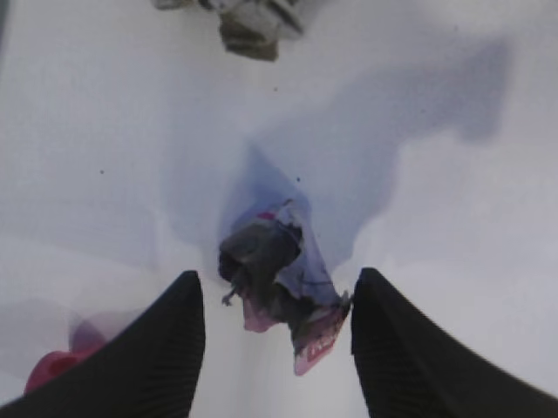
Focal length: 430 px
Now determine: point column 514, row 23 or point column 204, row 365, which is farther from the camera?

In terms of distance to the camera, between point column 514, row 23 and point column 204, row 365 the larger belongs to point column 204, row 365.

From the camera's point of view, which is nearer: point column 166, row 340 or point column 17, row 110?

In the depth comparison of point column 166, row 340 and point column 17, row 110, the closer one is point column 166, row 340.

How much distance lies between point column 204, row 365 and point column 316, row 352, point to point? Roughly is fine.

The straight-line distance between point column 204, row 365 and point column 316, row 352 is 5 centimetres.

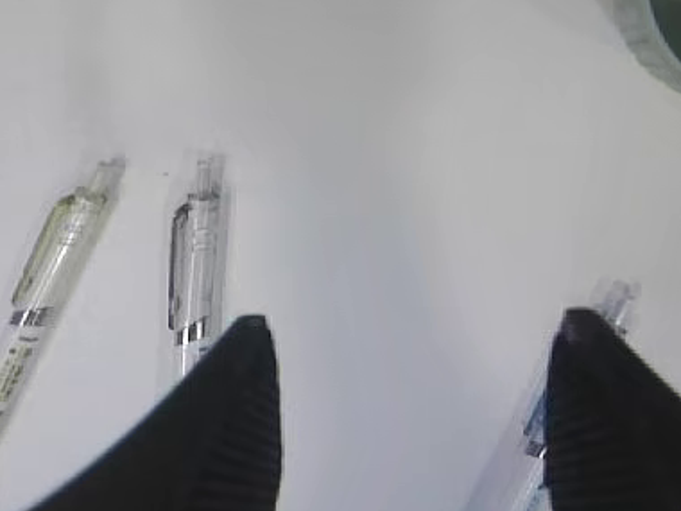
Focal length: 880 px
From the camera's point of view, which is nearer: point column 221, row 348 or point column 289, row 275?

In the depth comparison of point column 221, row 348 and point column 289, row 275, the closer one is point column 221, row 348.

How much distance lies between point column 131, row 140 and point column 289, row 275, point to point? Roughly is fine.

The straight-line distance between point column 131, row 140 and point column 289, row 275 is 7 centimetres.

